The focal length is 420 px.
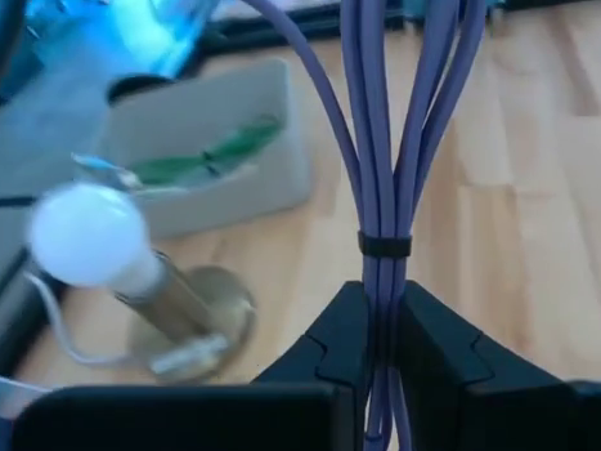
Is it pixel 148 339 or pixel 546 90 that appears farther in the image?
pixel 546 90

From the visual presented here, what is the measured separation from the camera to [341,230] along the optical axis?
1.175 ft

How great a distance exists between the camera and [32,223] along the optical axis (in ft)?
0.765

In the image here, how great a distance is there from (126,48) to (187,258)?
3.069 m

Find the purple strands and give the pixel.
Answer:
[382,137]

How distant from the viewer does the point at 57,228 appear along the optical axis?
0.230m

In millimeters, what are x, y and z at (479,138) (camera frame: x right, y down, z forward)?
(168, -82, 376)

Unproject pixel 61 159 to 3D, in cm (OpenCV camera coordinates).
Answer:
(-122.3, -34.1, 227.8)

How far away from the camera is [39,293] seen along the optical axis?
39.5 cm

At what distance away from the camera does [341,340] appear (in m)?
0.071

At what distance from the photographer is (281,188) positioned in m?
0.372

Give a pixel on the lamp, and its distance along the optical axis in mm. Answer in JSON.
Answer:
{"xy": [95, 248], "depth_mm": 235}

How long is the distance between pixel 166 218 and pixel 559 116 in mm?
371

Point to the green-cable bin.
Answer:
(205, 156)

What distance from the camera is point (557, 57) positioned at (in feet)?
1.355

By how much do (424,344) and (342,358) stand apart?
1.7 centimetres

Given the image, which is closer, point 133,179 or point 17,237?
point 133,179

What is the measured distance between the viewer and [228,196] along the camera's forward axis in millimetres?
368

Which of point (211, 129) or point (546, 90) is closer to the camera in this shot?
point (546, 90)

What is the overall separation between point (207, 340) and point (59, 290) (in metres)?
0.185
